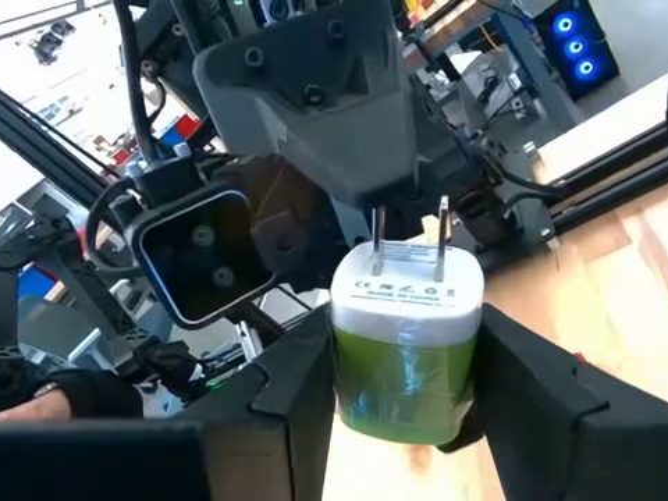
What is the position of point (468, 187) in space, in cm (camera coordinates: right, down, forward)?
(13.9, -6.6, 46.0)

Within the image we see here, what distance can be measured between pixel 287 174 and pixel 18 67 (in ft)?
13.015

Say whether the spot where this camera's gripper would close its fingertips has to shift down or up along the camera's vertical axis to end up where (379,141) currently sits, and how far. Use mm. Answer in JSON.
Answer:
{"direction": "up", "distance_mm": 40}

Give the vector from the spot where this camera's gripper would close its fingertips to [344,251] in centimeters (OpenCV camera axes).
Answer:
(-1.4, -1.8, 6.9)

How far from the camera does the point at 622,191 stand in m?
0.447

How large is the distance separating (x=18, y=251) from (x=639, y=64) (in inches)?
96.23

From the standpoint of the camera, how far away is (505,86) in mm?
2340

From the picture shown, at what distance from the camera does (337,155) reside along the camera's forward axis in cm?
9.1

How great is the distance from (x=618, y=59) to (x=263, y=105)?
263.7 cm

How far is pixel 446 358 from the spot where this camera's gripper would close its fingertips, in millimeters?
23

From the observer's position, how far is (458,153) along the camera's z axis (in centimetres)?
44.1

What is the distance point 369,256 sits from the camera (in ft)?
0.321

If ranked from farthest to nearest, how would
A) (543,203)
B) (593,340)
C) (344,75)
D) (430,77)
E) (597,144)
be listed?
(430,77), (597,144), (543,203), (593,340), (344,75)

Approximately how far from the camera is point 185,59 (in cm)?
20.6

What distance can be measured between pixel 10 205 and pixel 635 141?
3.663 metres

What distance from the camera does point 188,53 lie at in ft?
0.670

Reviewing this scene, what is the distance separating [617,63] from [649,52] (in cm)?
14.1

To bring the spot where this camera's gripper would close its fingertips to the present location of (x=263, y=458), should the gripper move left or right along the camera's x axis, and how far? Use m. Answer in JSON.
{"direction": "left", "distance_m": 0.026}

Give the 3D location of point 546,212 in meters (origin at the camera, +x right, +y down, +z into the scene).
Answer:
(0.238, -0.043, 0.491)

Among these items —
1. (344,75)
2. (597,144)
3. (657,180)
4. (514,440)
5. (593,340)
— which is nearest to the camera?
(514,440)

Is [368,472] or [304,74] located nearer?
[304,74]

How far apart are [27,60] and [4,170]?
0.804 metres

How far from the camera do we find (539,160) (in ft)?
1.981

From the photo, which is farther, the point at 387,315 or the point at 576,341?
the point at 576,341

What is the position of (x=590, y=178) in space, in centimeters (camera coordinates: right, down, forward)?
(29.1, -8.1, 49.1)

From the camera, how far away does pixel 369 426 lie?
95mm

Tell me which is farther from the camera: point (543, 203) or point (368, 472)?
point (543, 203)
